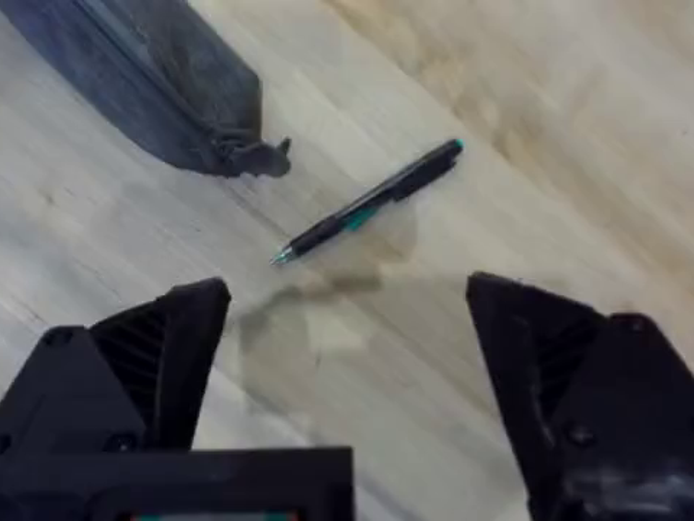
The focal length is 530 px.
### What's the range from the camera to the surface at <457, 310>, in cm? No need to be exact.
Roughly 35 centimetres

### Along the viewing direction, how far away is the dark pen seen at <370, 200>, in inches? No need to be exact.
Roughly 13 inches

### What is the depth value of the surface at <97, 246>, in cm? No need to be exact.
Roughly 34 centimetres

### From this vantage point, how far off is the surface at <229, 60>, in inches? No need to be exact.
Roughly 12 inches

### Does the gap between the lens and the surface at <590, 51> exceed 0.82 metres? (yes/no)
No

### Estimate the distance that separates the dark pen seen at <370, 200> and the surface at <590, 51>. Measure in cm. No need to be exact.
Roughly 18 centimetres

